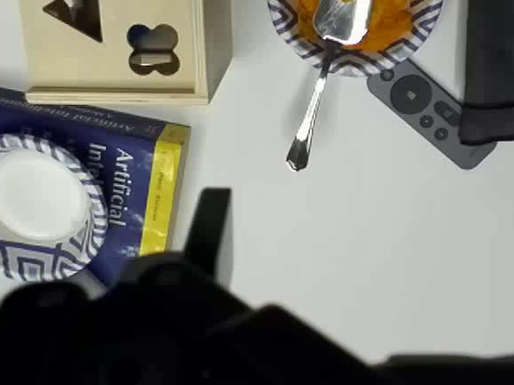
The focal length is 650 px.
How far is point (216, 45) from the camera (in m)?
0.519
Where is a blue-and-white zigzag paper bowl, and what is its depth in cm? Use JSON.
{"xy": [21, 258], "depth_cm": 65.1}
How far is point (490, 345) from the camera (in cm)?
72.4
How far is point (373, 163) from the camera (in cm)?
65.0
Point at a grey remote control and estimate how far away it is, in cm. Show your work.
Location: (405, 89)
Opposite edges: (416, 130), (447, 93)
Size in pixels = √((447 − 416)² + (130 − 93)²) = 48 px
Real size ≈ 4.6 cm
Distance from the camera = focal length × real size / size in pixels = 650 × 4.6 / 48 = 62.3 cm
